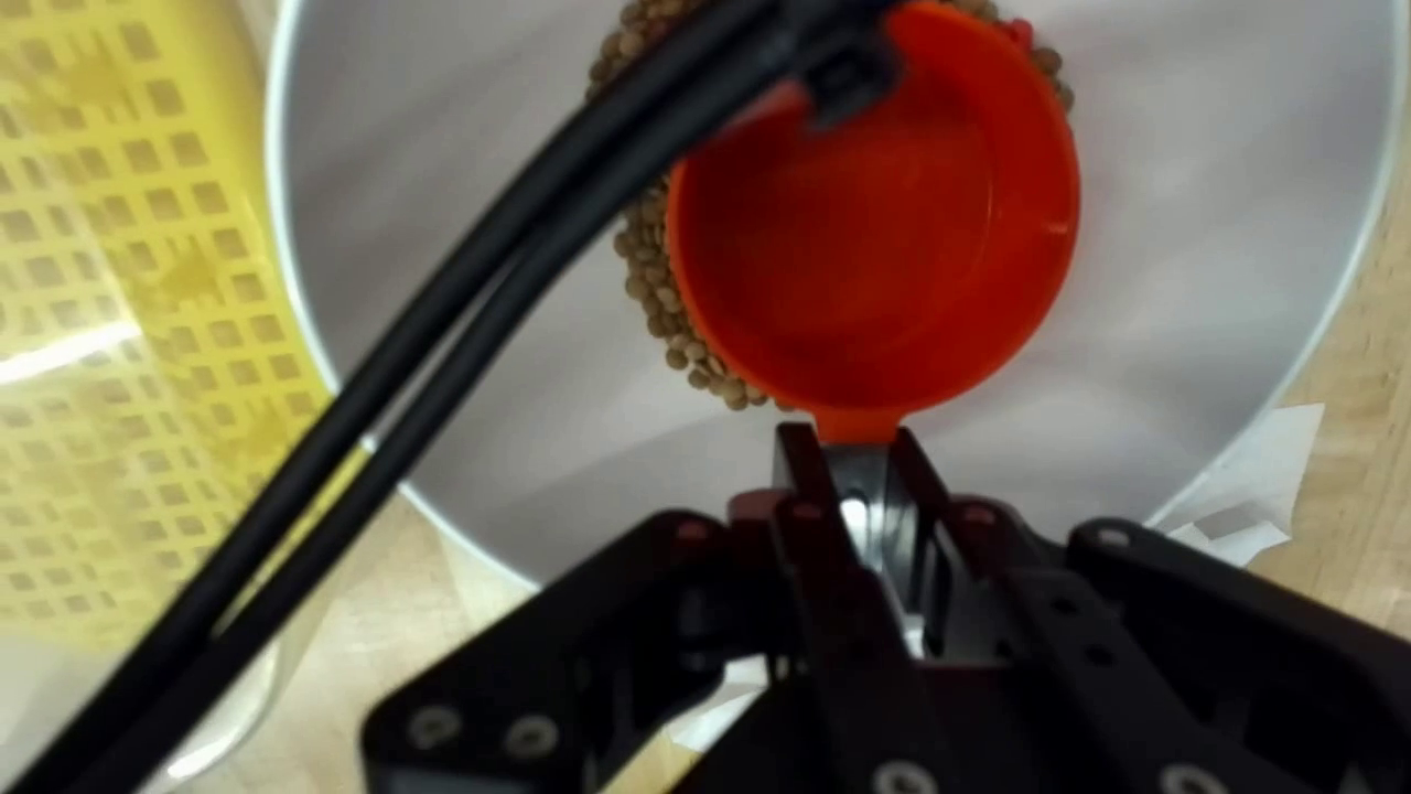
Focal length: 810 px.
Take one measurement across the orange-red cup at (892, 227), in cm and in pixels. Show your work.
True span ≈ 8.0 cm
Edge pixels: (715, 351), (1062, 110)
Span in the image = √((1062 − 715)² + (351 − 110)²) = 422 px
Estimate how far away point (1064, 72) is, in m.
0.17
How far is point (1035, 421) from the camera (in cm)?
18.2
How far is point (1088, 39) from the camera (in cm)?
16.1
